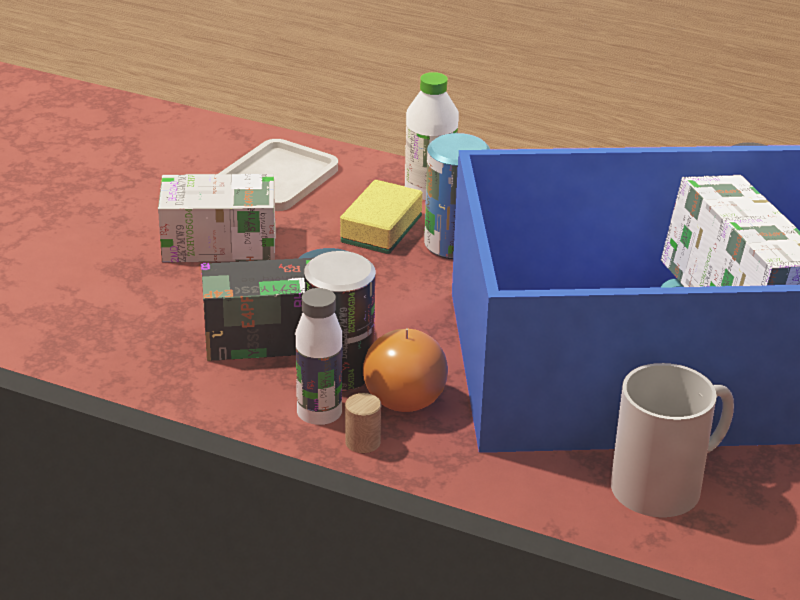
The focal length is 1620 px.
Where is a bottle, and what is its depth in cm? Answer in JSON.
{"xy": [427, 126], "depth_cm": 179.6}
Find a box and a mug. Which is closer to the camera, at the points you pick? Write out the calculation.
Box: pixel (252, 307), depth: about 155.3 cm
Mug: pixel (664, 444), depth: about 136.2 cm
Depths: 136.2 < 155.3
Closer to the camera: mug
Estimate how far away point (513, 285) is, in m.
1.68
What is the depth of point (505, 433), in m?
1.46
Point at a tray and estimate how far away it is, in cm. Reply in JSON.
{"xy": [288, 169], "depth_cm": 189.4}
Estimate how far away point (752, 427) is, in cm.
148.0
